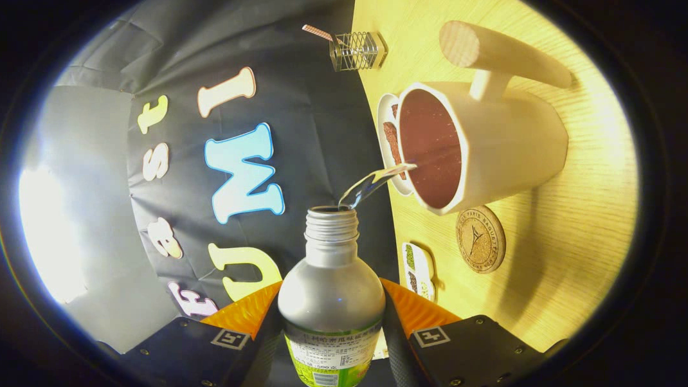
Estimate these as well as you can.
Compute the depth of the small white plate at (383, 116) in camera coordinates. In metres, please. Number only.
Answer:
0.410
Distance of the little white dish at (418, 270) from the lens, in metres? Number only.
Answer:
0.357
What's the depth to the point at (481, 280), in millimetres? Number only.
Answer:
191
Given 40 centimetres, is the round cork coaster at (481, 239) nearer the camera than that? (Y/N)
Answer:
Y
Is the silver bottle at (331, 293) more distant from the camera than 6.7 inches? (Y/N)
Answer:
N
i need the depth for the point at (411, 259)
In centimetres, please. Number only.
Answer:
39.0
